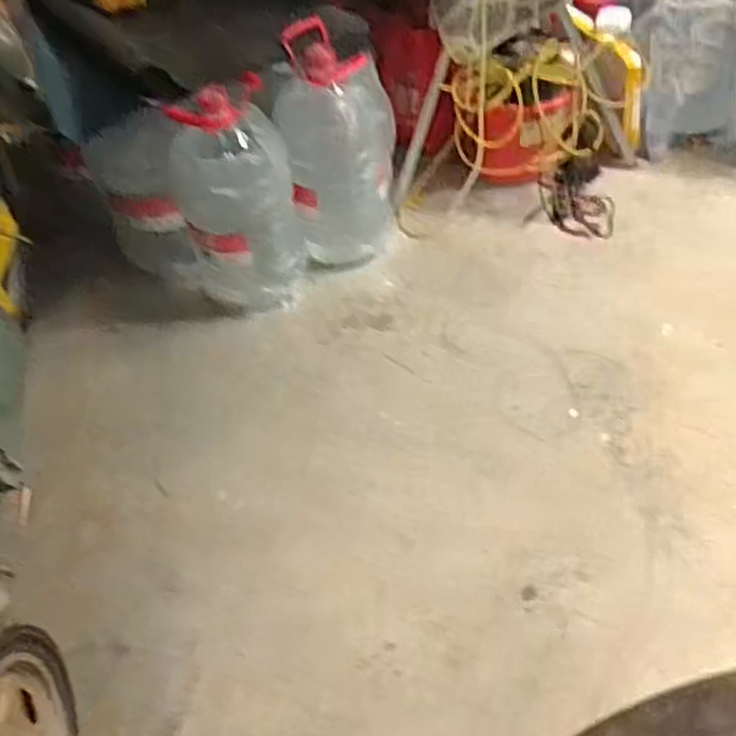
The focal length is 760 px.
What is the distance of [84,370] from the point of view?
1709 mm

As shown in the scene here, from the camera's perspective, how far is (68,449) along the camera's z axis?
1.511 m

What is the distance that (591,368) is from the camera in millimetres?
1570

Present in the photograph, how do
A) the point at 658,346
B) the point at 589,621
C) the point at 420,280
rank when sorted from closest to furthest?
the point at 589,621 → the point at 658,346 → the point at 420,280

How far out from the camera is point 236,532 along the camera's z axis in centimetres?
138.2

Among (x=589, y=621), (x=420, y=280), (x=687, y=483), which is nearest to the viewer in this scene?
(x=589, y=621)

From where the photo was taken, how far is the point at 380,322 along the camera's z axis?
171.6 cm

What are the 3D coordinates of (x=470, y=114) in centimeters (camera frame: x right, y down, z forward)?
(24.6, -60.7, 182.4)

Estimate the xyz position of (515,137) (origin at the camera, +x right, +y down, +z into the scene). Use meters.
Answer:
(0.356, -0.556, 1.831)

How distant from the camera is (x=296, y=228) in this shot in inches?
67.55

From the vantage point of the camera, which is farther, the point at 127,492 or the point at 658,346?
the point at 658,346

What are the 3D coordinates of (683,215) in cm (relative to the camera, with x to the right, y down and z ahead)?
(77.7, -37.6, 187.5)

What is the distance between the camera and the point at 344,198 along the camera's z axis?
165.8 cm

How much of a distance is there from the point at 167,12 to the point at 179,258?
0.548m

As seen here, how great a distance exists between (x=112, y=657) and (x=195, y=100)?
1023mm

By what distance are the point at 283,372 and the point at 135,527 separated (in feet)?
1.436

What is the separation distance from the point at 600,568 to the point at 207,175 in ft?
3.481

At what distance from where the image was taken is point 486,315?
1.711 metres

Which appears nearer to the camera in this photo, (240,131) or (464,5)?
(240,131)

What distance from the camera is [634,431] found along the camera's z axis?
148.4 centimetres

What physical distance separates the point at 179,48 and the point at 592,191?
105.2 centimetres

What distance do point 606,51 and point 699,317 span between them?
0.714 m
